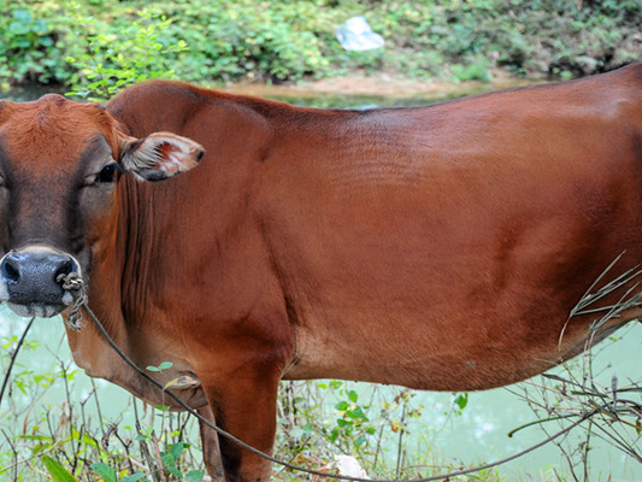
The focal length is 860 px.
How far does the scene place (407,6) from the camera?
593 inches

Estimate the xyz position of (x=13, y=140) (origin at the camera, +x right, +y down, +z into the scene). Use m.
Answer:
(-1.17, -0.38, 3.25)

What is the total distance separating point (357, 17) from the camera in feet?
47.8

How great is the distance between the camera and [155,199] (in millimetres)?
3752

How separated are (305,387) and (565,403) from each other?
5.45 feet

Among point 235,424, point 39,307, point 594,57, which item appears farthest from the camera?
point 594,57

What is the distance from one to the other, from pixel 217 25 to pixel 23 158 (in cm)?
1054

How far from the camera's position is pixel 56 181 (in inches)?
126

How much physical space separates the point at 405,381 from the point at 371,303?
430mm

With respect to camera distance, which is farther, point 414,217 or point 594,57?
point 594,57

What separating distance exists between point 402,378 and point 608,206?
3.74ft

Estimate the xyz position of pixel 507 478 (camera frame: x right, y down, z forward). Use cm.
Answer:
(118, 151, 554)

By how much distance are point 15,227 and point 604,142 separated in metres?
2.39

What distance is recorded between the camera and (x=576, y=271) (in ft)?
12.1

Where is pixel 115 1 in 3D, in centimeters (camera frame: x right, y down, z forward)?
(-337, -392, 1403)

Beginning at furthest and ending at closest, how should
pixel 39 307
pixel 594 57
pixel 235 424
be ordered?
pixel 594 57, pixel 235 424, pixel 39 307

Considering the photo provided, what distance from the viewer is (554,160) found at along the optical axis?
3.67 meters

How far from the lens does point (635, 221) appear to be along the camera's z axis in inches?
144

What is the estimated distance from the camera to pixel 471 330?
372 centimetres

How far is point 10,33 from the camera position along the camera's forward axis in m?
12.6

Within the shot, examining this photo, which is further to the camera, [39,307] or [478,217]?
[478,217]

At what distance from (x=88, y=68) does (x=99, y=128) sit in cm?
179
